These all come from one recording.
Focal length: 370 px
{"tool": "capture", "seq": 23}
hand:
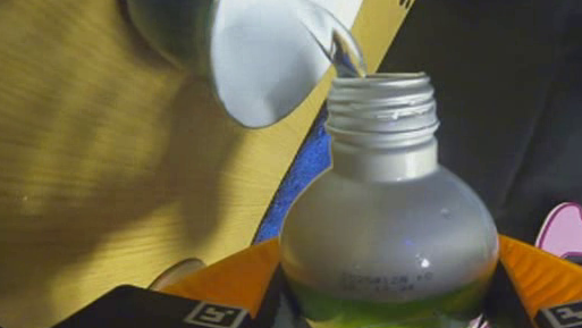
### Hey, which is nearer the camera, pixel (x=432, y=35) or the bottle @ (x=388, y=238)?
the bottle @ (x=388, y=238)

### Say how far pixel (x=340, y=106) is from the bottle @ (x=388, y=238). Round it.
4 centimetres

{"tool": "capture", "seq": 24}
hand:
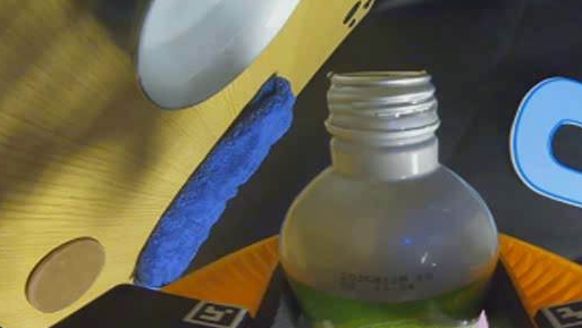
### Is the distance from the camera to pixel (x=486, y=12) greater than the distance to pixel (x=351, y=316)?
yes

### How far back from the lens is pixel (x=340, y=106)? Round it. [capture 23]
9 centimetres

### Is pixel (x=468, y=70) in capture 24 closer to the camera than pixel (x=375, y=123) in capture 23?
no

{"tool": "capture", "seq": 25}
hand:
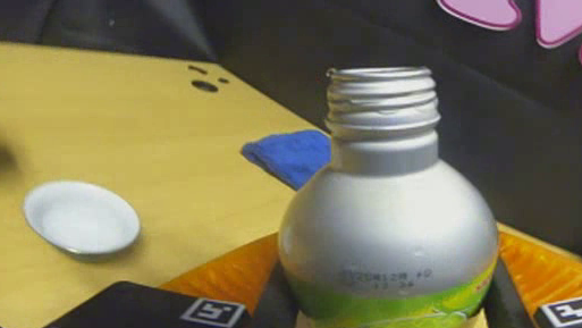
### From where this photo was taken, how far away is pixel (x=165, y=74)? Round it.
61 centimetres

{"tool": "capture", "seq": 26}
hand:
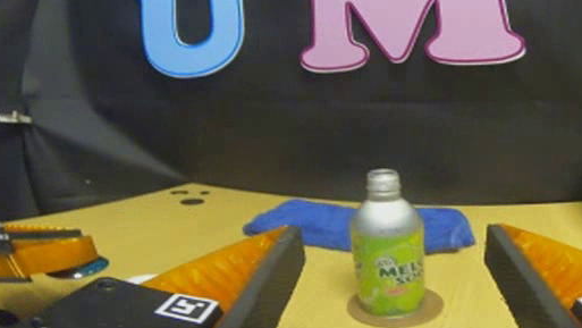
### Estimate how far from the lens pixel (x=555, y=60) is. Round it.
43 centimetres

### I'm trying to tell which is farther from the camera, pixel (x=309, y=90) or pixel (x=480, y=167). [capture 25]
pixel (x=309, y=90)

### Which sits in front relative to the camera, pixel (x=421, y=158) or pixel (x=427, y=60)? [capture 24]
pixel (x=421, y=158)

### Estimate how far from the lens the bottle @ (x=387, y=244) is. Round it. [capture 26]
30 centimetres

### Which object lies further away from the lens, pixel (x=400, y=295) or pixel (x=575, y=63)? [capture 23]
pixel (x=575, y=63)

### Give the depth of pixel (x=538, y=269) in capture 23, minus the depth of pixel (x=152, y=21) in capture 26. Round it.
-60 centimetres

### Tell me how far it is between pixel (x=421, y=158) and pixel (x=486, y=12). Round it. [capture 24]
58 centimetres

